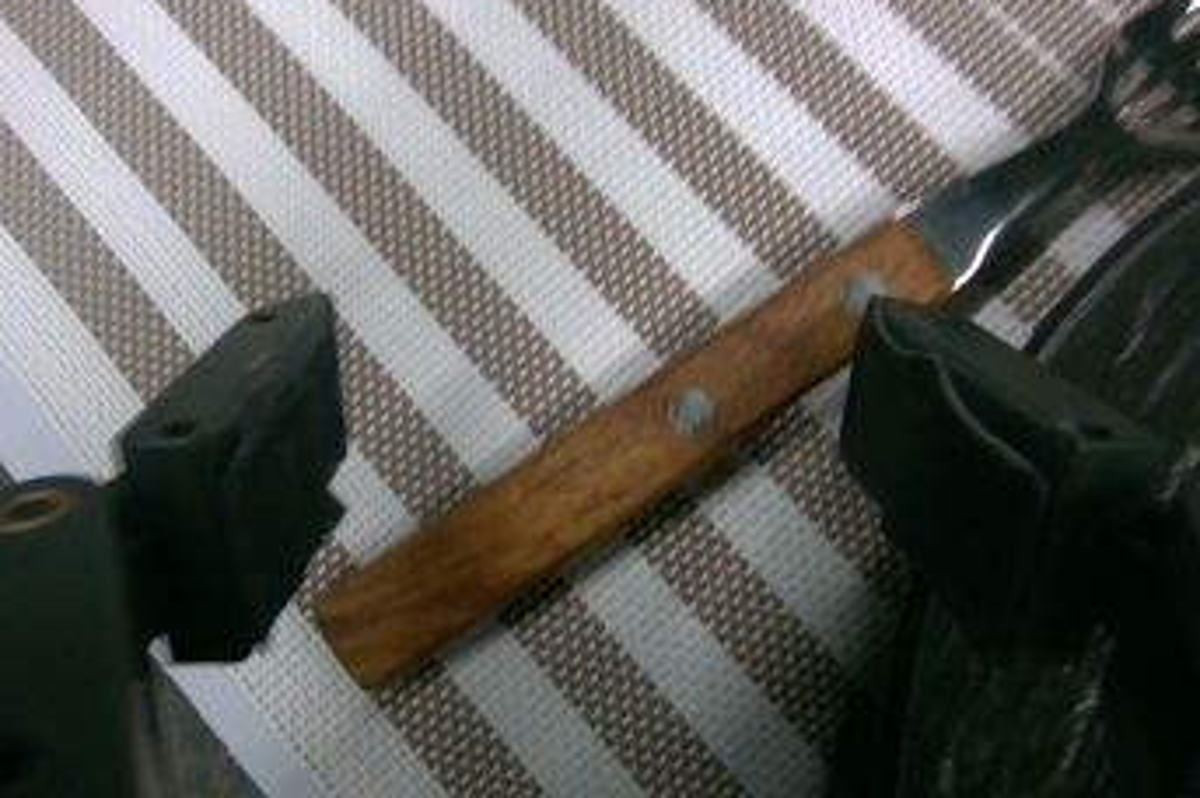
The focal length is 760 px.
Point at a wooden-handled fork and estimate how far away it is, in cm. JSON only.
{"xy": [1191, 71], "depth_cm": 12.0}
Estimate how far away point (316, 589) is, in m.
0.12
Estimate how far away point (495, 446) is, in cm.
11.9
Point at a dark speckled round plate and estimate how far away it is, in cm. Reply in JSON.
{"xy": [1159, 334], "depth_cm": 9.6}
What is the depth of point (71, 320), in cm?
12.7
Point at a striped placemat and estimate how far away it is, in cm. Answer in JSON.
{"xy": [537, 152], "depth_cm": 12.7}
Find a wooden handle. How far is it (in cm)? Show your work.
Location: (613, 463)
Edges: (337, 649), (926, 253)
Size in pixels = sqrt((926 - 337)^2 + (649 - 253)^2) = 710 px
Real size: about 10.2 cm
Depth = focal length * real size / size in pixels = 760 * 10.2 / 710 = 10.9 cm
